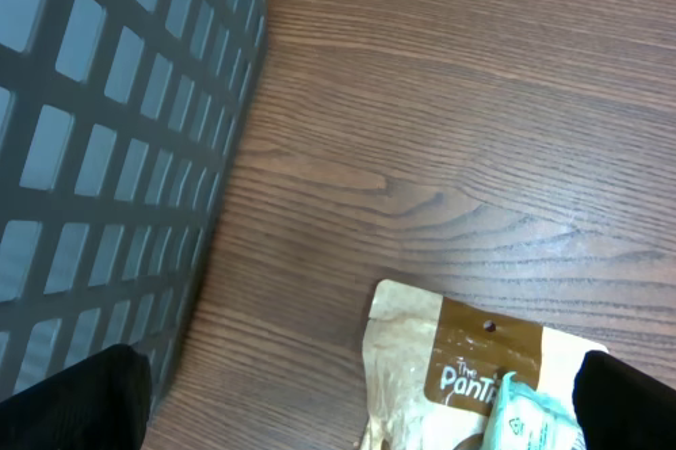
### Which side edge, left or right, would the brown snack bag at (443, 346) leave the frame through if it took the shortest horizontal path out?
[A] left
[B] right
[B] right

### To hold on to the part of the grey basket at (91, 67) with a single half-width crop, which side should I cut away, right or left?
[A] right
[B] left
[A] right

### Would the brown snack bag at (443, 346) be on the right or left hand side of a person facing the camera head-on?
[A] right
[B] left
[B] left

